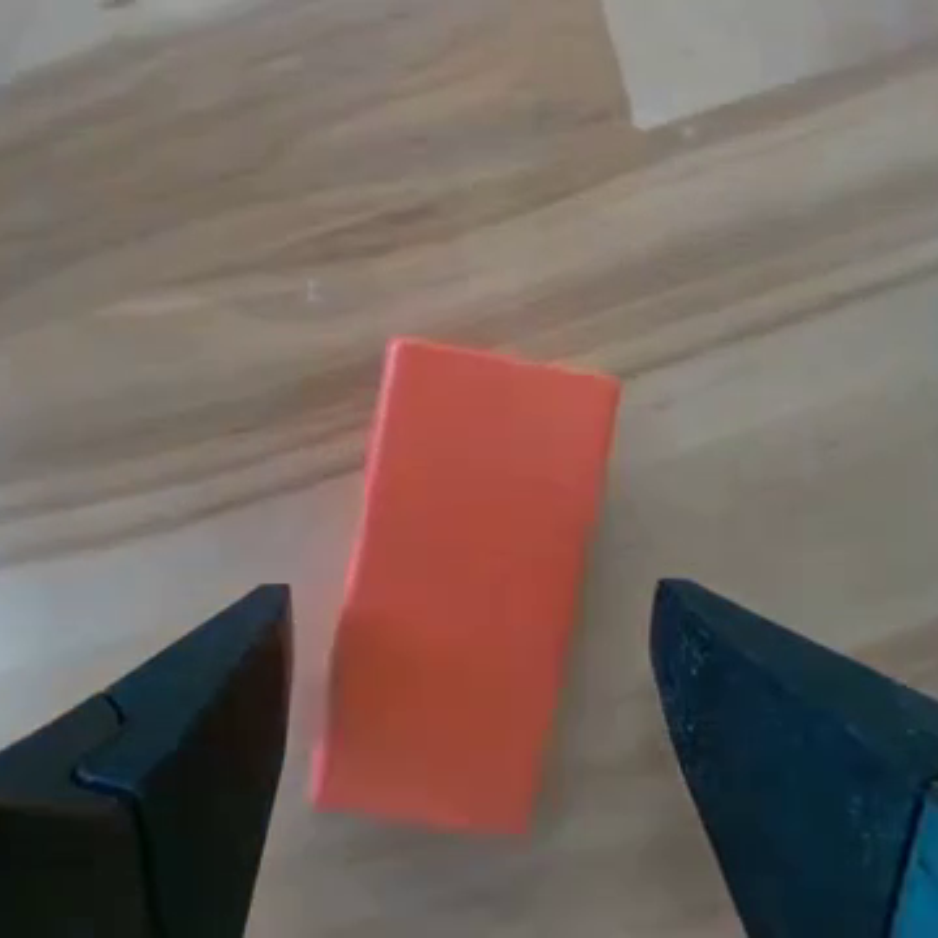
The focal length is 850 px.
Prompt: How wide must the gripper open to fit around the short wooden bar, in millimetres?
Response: 28

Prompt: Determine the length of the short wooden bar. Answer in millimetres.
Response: 57

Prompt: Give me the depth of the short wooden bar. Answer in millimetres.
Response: 101

